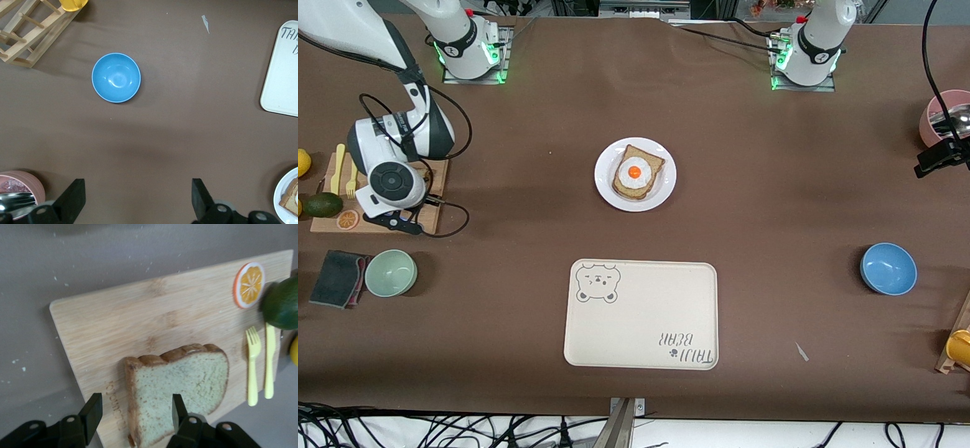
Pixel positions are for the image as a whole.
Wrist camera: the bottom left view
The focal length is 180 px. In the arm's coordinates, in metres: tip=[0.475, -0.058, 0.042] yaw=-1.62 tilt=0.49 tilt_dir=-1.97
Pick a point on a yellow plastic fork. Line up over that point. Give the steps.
Yellow plastic fork: at (251, 364)
Going straight down, the gripper lands at: (130, 391)
Gap right in the picture ≈ 0.209 m
Gap up in the picture ≈ -0.020 m (measured parallel to the ground, though from here the point appears above the landing spot)
Picture right, in the arm's axes = (cos(yaw), sin(yaw)) = (cos(-1.62), sin(-1.62)) = (-0.049, -0.999)
Picture up, in the arm's axes = (-sin(yaw), cos(yaw)) = (0.999, -0.049)
Move = gap right × picture right + gap up × picture up = 0.209 × (-0.049, -0.999) + (-0.020) × (0.999, -0.049) = (-0.030, -0.208) m
Goal = tip + move = (0.475, -0.058) + (-0.030, -0.208) = (0.445, -0.266) m
Distance to move = √((-0.030)² + (-0.208)²) = 0.210 m
Lined up to begin with (within 0.02 m)? 0.210 ≥ 0.02, so no
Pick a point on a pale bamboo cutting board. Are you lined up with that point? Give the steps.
Pale bamboo cutting board: at (153, 327)
Going straight down, the gripper lands at: (130, 391)
Gap right in the picture ≈ 0.034 m
Gap up in the picture ≈ 0.060 m
Picture right, in the arm's axes = (cos(yaw), sin(yaw)) = (cos(-1.62), sin(-1.62)) = (-0.049, -0.999)
Picture up, in the arm's axes = (-sin(yaw), cos(yaw)) = (0.999, -0.049)
Move = gap right × picture right + gap up × picture up = 0.034 × (-0.049, -0.999) + 0.060 × (0.999, -0.049) = (0.058, -0.037) m
Goal = tip + move = (0.475, -0.058) + (0.058, -0.037) = (0.533, -0.095) m
Distance to move = √(0.058² + (-0.037)²) = 0.069 m
Lined up (within 0.02 m)? 0.069 ≥ 0.02, so no
